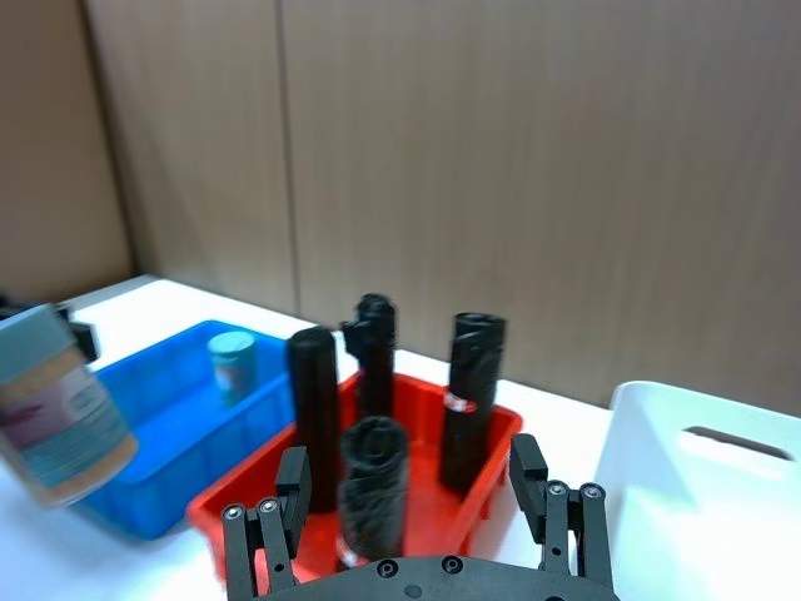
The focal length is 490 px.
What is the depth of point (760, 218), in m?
0.448
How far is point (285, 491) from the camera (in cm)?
14.5
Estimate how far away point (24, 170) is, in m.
0.731
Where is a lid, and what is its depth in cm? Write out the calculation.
Position in the image: (227, 344)
Opposite edges: (208, 347), (254, 340)
Span in the image = √((254 - 208)² + (347 - 340)²) = 47 px
Physical span ≈ 4.8 cm
Distance from the camera = focal length · physical span / span in the image = 490 · 4.8 / 47 = 50.0 cm
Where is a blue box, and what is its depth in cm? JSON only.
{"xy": [223, 432], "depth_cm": 43.8}
